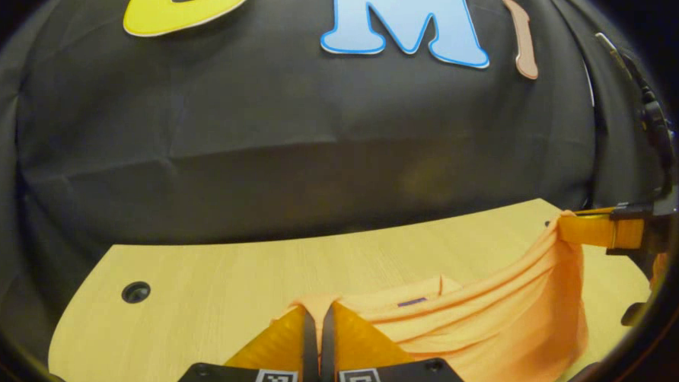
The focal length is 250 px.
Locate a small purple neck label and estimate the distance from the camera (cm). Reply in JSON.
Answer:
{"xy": [413, 302], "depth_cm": 26.2}

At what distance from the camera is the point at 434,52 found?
34.1cm

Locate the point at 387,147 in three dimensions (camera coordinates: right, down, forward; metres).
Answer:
(0.083, -0.085, 0.409)

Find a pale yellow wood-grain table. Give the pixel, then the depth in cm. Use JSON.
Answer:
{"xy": [196, 294], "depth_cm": 26.8}

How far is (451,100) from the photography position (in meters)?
0.388

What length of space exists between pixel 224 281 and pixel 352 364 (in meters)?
0.292

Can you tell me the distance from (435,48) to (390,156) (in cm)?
24.6

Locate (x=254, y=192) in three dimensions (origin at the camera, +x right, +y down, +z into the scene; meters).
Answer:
(-0.146, 0.002, 0.401)

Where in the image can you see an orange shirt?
(514, 316)

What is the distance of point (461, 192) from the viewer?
18.94 inches

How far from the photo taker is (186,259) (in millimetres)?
337

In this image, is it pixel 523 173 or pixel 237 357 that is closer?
pixel 237 357

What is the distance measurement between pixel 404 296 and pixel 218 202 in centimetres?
34.9

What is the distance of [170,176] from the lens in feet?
1.185

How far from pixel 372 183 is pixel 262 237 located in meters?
0.236

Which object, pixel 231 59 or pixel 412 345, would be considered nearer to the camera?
pixel 412 345

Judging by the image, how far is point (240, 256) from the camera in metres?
0.363

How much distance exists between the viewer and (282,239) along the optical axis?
44.6 centimetres

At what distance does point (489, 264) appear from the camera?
32.9 cm

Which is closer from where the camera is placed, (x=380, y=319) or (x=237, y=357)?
(x=237, y=357)
